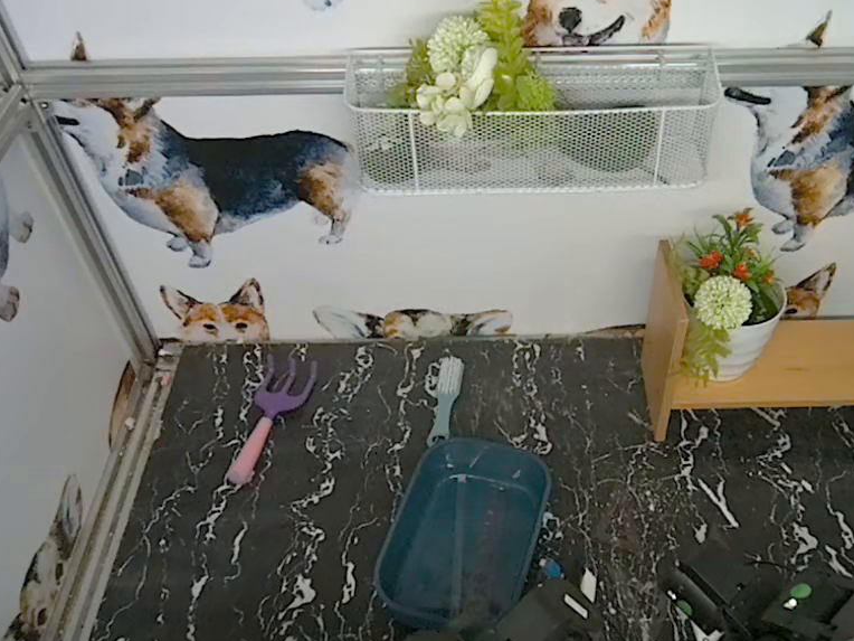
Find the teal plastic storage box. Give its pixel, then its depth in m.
(464, 529), 1.029 m
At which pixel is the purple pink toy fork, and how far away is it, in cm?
(275, 399), 117.5 cm
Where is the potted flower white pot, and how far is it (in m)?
(733, 289), 0.961 m
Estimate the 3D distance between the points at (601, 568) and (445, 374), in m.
0.367
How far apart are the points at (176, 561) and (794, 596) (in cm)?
72.7
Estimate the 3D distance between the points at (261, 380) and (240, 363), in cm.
5.8
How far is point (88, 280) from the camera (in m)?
1.126
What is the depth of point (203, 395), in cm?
118.7
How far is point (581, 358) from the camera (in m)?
1.227
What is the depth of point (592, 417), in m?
1.154
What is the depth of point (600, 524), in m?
1.040
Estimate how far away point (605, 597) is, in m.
0.976
